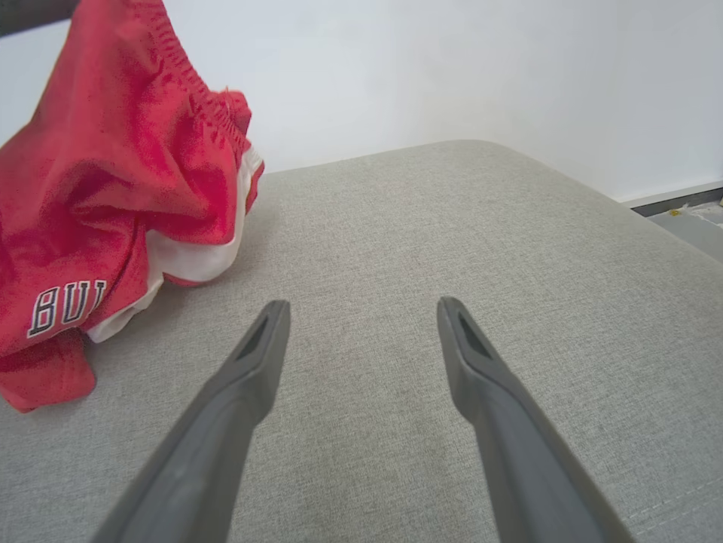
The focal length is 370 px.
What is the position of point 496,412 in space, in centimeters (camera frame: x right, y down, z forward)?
(2.8, 2.9, 7.3)

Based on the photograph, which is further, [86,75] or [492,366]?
[86,75]

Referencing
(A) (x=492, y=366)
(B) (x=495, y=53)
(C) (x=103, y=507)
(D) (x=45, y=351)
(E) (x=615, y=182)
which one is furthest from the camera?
(E) (x=615, y=182)

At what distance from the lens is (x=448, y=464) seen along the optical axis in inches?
6.89

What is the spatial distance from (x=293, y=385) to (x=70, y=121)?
17.6 centimetres

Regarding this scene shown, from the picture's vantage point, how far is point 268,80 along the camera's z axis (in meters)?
0.61

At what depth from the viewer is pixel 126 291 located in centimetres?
22.7

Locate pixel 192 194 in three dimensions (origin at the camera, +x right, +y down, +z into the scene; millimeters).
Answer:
(-102, -46, 229)

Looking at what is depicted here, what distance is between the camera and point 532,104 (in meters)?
0.71

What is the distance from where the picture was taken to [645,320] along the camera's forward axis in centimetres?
22.8

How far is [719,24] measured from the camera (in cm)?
69.4

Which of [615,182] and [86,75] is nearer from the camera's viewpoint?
[86,75]

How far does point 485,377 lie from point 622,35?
87.7 centimetres

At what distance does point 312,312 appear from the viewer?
0.26 metres

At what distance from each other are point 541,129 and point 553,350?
0.66 m

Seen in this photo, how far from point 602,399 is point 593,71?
29.42 inches

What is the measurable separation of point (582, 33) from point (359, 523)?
839 millimetres

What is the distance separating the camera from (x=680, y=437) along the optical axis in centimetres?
17.1

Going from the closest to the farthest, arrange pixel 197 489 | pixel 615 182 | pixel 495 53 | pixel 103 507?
pixel 197 489 → pixel 103 507 → pixel 495 53 → pixel 615 182

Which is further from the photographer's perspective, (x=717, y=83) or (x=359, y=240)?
(x=717, y=83)

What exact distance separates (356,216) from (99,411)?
9.71 inches

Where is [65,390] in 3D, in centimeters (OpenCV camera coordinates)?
(-17.1, 6.8, 20.9)

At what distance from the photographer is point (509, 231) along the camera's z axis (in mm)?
314
